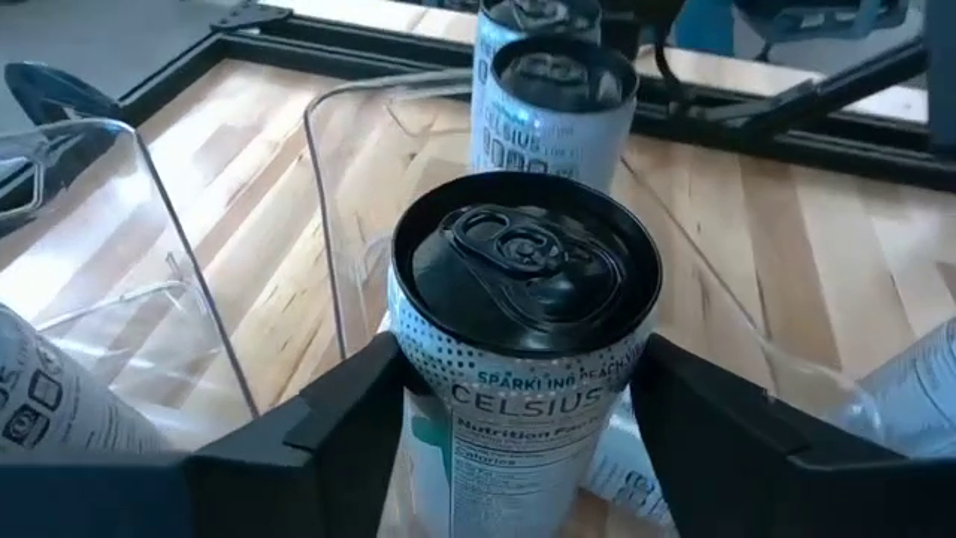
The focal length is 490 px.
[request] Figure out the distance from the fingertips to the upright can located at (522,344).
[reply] The gap is 29 millimeters.
